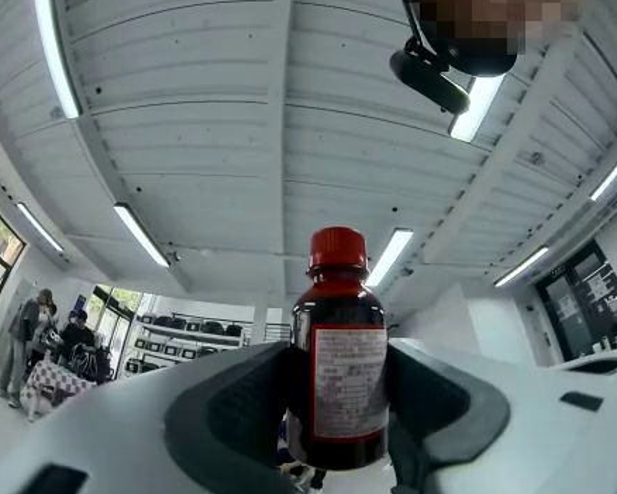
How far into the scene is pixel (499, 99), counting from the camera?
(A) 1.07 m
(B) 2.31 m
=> (A) 1.07 m
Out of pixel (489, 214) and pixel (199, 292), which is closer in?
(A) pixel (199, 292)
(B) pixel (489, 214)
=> (B) pixel (489, 214)
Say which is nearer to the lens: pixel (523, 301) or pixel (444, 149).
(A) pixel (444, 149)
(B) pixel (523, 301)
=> (A) pixel (444, 149)
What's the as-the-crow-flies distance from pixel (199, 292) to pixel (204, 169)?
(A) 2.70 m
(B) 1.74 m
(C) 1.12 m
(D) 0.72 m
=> (A) 2.70 m
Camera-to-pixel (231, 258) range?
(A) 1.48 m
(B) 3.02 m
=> (B) 3.02 m
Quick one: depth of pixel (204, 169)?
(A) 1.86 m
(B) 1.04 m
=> (A) 1.86 m
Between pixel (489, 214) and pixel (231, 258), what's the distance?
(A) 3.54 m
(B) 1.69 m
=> (A) 3.54 m
